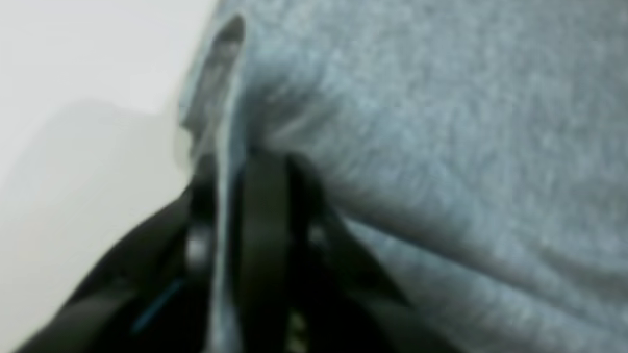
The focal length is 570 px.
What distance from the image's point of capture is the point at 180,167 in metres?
0.154

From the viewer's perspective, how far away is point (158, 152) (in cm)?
15.3

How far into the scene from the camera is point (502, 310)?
154 millimetres

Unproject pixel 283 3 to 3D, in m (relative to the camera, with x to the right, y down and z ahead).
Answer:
(-0.009, -0.046, 0.155)

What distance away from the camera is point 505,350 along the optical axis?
0.503ft

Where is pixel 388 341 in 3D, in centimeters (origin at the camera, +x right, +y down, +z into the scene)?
(0.9, 2.1, 7.3)

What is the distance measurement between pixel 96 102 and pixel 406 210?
0.086 m

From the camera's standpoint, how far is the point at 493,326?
0.501 feet

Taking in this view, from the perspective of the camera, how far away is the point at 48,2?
14.5 cm

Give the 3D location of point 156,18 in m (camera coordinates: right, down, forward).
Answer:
(-0.043, -0.043, 0.156)

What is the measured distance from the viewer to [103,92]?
0.148 meters

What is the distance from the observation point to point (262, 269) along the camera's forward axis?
0.292 feet

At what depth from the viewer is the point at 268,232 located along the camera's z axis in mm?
90
